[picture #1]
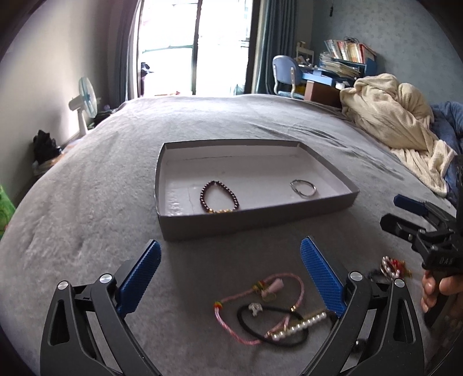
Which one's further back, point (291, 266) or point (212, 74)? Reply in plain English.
Point (212, 74) is farther.
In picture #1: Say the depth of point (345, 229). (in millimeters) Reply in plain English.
Around 212 mm.
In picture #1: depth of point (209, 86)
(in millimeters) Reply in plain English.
The camera is 2381 mm from point (209, 86).
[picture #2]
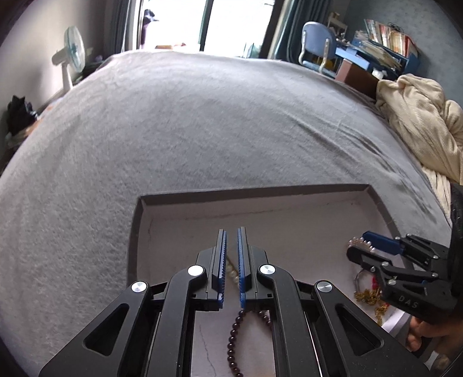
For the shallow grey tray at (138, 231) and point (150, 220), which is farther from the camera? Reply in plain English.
That's point (150, 220).
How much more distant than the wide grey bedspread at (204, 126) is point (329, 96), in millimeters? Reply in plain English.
336 mm behind.
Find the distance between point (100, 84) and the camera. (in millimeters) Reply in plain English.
Estimated at 318 mm.
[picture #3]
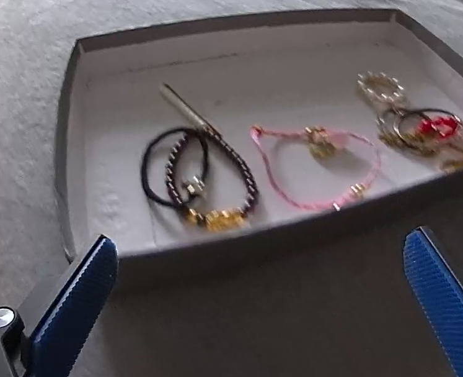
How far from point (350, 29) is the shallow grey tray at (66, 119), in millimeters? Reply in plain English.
Best guess: 255 mm.
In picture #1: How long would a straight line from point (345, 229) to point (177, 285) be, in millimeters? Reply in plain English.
My estimate is 225 mm.
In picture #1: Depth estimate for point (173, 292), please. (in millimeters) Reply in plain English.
That's 130 mm.
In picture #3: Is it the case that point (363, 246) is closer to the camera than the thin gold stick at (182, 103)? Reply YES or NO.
YES
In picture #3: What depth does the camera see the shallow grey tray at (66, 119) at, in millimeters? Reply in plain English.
Approximately 206 mm.
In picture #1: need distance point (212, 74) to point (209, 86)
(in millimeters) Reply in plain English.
About 220 mm, straight-line.
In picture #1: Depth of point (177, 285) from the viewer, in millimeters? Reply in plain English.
The depth is 136 mm.
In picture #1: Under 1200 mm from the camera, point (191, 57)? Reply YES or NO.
NO
